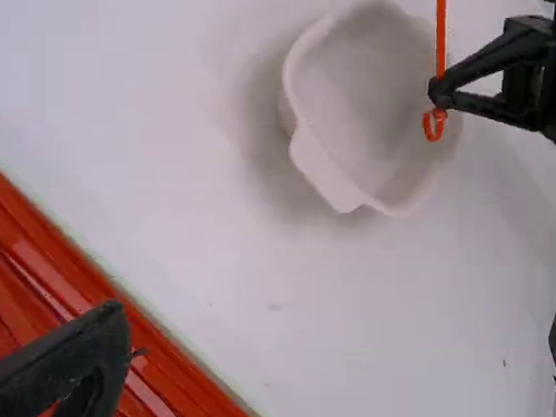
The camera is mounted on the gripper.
**How far forward of the tool tip is the white bin near (330, 171), along the tool axis (millimetres)?**
About 167mm

**Give the lateral move that would center the gripper on the white bin near (330, 171). (Unit: millimetres)**
Left 6mm

